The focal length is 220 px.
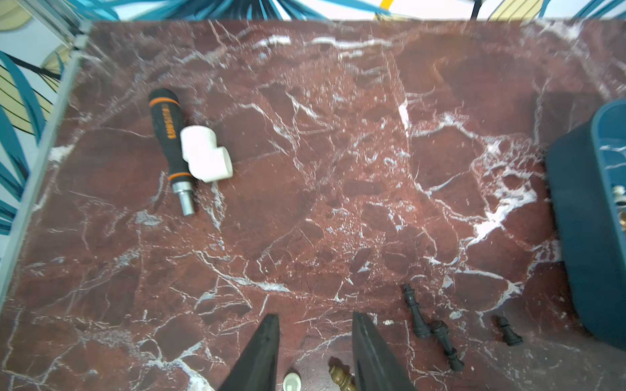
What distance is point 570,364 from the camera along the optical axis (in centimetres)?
22.9

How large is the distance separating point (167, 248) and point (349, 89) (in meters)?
0.30

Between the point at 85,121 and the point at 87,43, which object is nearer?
the point at 85,121

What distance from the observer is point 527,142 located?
0.963ft

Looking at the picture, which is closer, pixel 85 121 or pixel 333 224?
pixel 333 224

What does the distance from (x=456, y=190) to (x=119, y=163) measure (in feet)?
1.40

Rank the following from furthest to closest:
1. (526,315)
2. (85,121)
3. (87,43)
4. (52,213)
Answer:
(87,43)
(85,121)
(52,213)
(526,315)

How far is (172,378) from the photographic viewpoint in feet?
0.75

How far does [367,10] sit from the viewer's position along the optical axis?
0.36 metres

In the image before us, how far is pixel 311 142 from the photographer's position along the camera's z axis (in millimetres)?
294

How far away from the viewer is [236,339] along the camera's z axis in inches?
9.32

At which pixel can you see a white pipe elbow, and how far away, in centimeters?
(204,152), 25.5 centimeters

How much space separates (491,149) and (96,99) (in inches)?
21.18

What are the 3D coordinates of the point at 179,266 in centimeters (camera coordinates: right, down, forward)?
(-15.2, 7.5, 25.6)

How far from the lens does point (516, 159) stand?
0.29m

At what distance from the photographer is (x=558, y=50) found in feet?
1.08

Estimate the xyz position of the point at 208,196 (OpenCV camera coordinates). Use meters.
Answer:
(-0.128, 0.001, 0.276)

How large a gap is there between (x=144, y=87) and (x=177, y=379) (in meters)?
0.34
